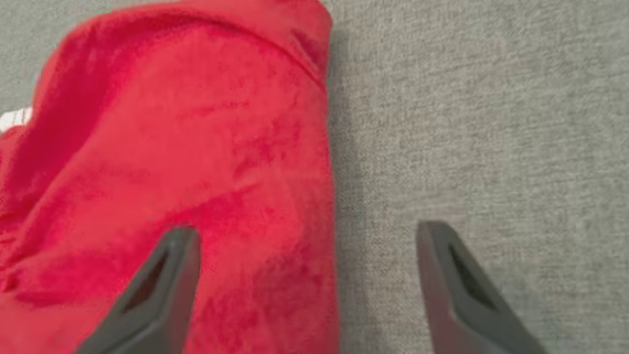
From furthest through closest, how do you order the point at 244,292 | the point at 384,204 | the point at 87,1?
the point at 87,1
the point at 384,204
the point at 244,292

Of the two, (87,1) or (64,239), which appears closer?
(64,239)

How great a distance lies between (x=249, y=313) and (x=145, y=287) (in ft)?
0.130

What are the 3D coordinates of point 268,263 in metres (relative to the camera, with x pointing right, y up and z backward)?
(-0.011, -0.020, -0.123)

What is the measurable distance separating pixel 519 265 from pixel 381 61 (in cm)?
6.8

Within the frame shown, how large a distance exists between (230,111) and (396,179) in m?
0.047

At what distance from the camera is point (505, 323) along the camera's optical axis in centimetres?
8.0

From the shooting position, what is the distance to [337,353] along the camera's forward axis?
0.131 metres

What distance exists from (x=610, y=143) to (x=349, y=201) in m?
0.064

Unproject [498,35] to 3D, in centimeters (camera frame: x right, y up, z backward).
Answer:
(4.7, 3.6, -14.4)

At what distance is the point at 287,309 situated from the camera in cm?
12.3

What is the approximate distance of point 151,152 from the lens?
0.145m

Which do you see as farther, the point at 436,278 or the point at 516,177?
the point at 516,177

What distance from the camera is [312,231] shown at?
0.129m

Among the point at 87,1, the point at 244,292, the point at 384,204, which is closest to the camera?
the point at 244,292

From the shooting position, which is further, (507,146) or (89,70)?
(89,70)

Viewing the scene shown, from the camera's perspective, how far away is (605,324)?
0.116 metres

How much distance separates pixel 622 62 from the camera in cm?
12.8

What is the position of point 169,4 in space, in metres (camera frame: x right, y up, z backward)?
(-0.040, 0.047, -0.149)

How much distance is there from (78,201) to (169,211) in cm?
3.6

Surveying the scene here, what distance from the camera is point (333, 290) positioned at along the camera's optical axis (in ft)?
0.429

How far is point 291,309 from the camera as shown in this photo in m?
0.124
